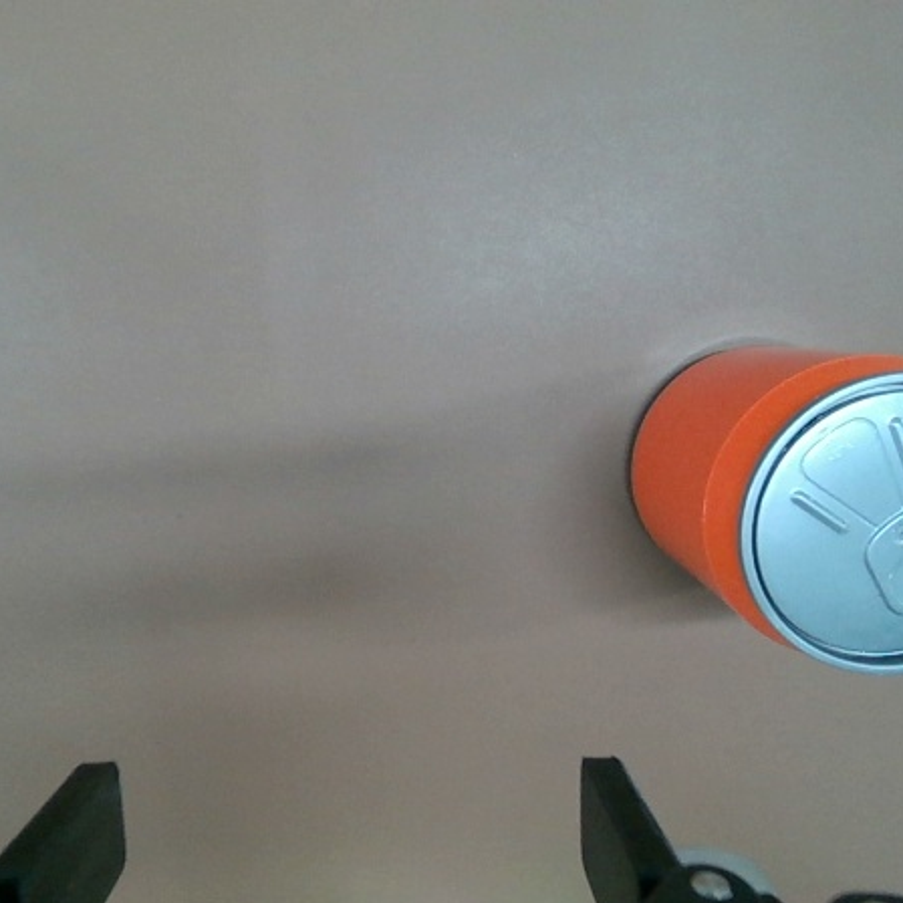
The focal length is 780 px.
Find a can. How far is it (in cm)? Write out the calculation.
Location: (853, 498)
Opposite edges: (826, 660), (850, 354)
Span in pixels = √((850 − 826)² + (660 − 354)²) = 307 px
Actual span ≈ 16.7 cm
Depth = focal length × actual span ÷ span in pixels = 780 × 16.7 ÷ 307 = 42.4 cm
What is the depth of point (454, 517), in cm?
62.1
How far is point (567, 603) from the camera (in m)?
0.63
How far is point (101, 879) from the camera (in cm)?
14.6
